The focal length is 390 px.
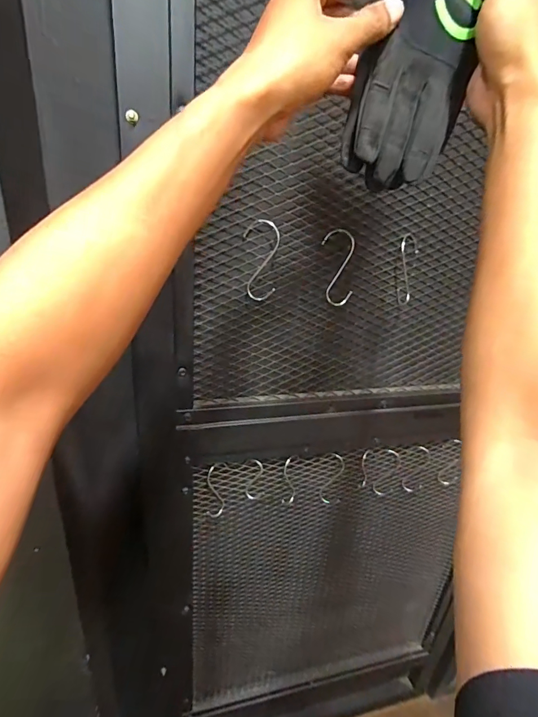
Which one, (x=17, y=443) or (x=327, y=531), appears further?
(x=327, y=531)

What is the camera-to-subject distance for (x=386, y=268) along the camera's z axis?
659 millimetres

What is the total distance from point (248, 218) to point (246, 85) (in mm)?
317

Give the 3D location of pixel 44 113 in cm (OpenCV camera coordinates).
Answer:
(-26.4, -28.7, 45.2)

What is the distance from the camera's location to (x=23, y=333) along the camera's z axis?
0.649 ft

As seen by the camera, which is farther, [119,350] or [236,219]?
[236,219]

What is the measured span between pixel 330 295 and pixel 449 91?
1.137 feet

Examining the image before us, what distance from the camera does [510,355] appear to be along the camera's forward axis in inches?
9.53

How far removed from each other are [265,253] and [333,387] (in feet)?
0.939

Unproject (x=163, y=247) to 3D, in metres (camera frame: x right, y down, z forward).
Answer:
(-0.067, -0.071, 0.245)

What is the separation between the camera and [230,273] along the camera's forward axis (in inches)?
22.99

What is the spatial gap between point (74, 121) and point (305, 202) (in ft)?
1.039

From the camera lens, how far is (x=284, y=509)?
834 millimetres

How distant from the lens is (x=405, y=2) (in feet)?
0.915

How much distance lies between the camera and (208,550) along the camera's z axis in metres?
0.824

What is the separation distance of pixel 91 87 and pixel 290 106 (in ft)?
1.153

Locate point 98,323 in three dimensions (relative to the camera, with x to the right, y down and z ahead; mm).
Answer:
(-100, -21, 225)

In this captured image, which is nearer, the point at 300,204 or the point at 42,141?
the point at 42,141

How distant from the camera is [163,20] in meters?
0.419

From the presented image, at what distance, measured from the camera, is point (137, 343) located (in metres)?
0.589

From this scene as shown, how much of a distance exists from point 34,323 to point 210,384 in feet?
1.511

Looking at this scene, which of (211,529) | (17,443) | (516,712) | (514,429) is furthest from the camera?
(211,529)

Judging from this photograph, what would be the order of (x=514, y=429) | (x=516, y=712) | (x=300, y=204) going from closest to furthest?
1. (x=516, y=712)
2. (x=514, y=429)
3. (x=300, y=204)
